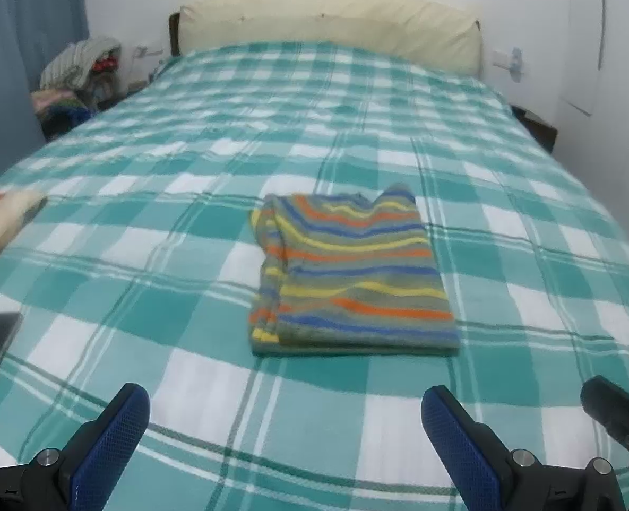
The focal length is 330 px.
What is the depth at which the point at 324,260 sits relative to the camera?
361 millimetres

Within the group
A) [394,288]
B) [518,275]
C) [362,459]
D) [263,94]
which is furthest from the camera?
[263,94]

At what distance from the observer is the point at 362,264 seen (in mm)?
352

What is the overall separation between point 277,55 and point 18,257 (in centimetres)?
141.9

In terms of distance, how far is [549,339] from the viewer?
289 mm

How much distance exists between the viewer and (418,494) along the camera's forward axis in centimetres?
18.2

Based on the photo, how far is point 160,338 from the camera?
280 mm

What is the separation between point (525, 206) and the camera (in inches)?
19.86

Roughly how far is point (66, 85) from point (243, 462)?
2.23 m

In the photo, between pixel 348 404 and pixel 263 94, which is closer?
pixel 348 404

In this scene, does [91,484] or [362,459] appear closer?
[91,484]

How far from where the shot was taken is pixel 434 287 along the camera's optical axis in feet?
1.07

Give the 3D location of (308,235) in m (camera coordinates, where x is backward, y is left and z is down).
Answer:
(-0.394, 0.007, -0.024)

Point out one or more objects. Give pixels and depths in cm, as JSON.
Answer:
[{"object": "striped garment", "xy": [352, 274], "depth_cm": 34.0}, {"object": "green-and-white checked bed", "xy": [341, 117], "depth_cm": 88.4}]

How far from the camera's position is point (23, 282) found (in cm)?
33.1

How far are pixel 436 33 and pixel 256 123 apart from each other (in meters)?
1.25

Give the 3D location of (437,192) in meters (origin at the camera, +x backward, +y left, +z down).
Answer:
(-0.512, -0.204, -0.107)

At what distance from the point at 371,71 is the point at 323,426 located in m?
1.47
